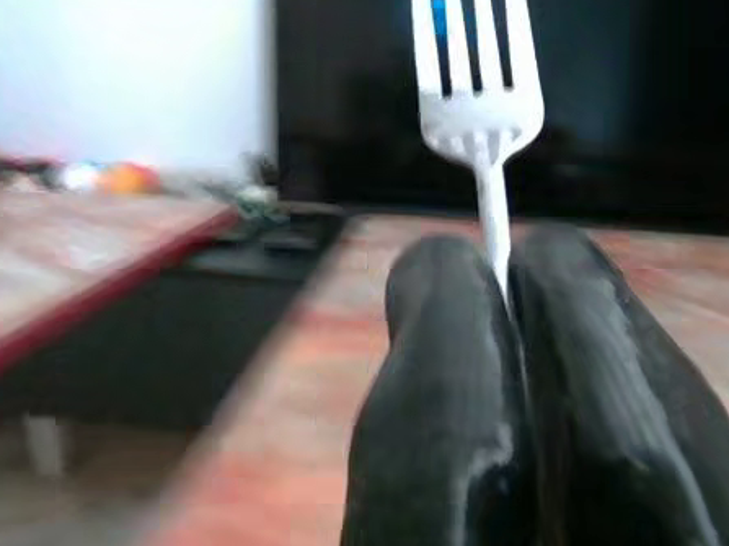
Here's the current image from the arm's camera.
the surface at (645, 338) depth:
2.8 inches
camera depth of the surface at (268, 419):
15.4 inches
sensor-to-fork near (483, 118) distance:
4.5 inches
direct distance the surface at (211, 228)–the surface at (103, 297):
9.5 inches
the surface at (25, 212) depth (from camera):
34.9 inches
